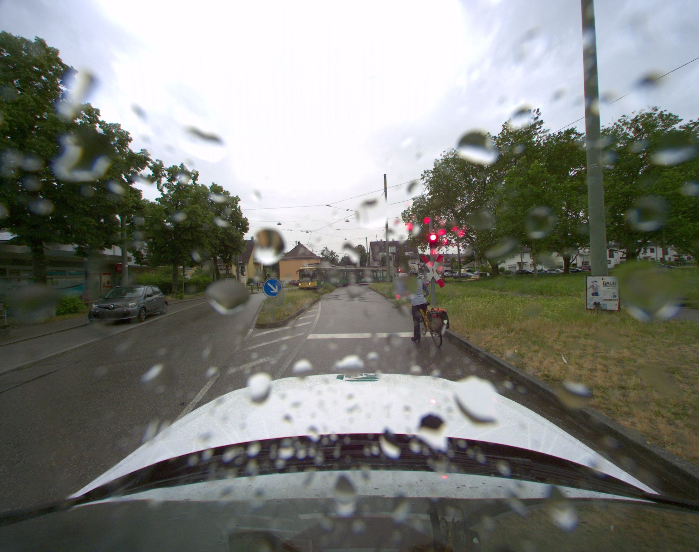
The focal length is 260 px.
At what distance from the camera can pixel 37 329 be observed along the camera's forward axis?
9354 millimetres

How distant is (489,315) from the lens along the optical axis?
6741mm

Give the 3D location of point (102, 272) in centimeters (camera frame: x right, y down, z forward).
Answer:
(-2121, -17, 2206)

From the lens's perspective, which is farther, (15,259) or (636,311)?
(15,259)

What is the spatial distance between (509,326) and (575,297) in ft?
14.9

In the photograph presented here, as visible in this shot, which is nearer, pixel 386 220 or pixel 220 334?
pixel 220 334

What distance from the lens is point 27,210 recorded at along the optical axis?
12209 millimetres

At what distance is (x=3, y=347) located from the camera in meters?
7.10

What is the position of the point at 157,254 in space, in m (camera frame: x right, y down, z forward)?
(-15.79, -1.55, 20.93)

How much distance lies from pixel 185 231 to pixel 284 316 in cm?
1756

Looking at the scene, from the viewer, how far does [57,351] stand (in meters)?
6.66

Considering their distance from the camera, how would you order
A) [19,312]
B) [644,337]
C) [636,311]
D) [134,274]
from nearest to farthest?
1. [644,337]
2. [636,311]
3. [19,312]
4. [134,274]

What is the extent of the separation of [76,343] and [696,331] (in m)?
14.9

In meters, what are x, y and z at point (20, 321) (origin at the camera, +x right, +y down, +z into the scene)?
(-14.34, 2.00, 11.23)

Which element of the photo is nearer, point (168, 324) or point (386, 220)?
point (168, 324)

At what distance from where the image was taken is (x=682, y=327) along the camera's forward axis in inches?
210

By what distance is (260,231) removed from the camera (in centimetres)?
877

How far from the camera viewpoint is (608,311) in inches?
264

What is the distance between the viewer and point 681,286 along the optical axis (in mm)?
10674

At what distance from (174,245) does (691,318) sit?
92.4ft

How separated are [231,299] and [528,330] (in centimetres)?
821

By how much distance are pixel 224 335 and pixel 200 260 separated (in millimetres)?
27826

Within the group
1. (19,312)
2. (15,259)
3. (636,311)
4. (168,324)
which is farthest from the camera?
(15,259)
